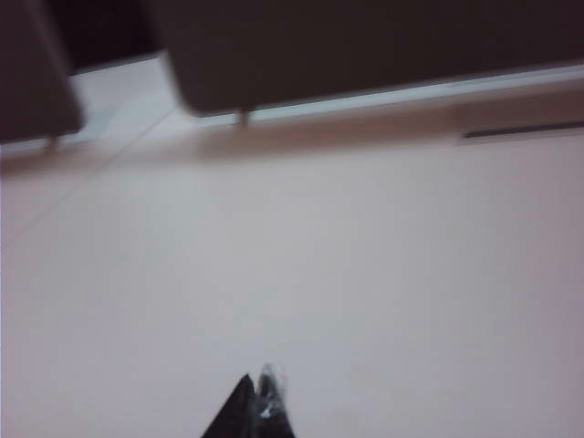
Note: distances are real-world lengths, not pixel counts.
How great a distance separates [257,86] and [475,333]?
1.550 ft

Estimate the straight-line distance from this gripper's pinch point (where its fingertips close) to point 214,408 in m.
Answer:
0.18

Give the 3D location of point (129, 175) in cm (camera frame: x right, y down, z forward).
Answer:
(-24.1, -6.0, 59.8)

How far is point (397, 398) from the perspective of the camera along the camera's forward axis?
23.2 cm

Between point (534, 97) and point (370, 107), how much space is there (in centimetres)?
20.8

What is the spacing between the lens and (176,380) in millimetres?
276

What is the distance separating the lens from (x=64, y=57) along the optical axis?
0.69 metres

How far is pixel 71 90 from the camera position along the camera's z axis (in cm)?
70.8

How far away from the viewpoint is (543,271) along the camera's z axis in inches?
11.13

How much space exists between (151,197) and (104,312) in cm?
20.1

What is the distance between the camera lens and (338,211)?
40.0 cm

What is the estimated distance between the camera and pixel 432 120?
0.52 meters

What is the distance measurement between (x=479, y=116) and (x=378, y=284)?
299 mm

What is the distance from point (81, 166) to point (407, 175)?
53.0 cm

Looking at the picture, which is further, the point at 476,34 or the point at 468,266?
the point at 476,34

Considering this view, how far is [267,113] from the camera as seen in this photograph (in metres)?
0.67

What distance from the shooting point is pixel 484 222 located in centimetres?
33.7

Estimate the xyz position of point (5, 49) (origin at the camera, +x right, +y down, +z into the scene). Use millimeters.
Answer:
(-478, -276, 678)

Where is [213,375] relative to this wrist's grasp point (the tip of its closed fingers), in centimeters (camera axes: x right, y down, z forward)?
(-4.6, 6.6, 17.7)

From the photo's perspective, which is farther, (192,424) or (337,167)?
(337,167)

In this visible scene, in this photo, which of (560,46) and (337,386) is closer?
(337,386)

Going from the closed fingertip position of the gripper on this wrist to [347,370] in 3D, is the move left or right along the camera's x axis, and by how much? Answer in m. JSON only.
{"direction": "right", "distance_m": 0.039}

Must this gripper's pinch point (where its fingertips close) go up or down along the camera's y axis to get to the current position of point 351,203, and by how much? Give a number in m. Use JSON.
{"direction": "up", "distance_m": 0.052}

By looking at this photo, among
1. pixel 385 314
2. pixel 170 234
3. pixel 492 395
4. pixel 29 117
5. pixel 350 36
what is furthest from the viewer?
pixel 29 117

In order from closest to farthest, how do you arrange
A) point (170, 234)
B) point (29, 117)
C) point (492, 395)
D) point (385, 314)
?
point (492, 395)
point (385, 314)
point (170, 234)
point (29, 117)

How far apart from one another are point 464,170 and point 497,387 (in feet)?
0.77

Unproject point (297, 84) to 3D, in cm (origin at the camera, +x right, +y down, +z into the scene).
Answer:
(0.0, -19.0, 59.3)
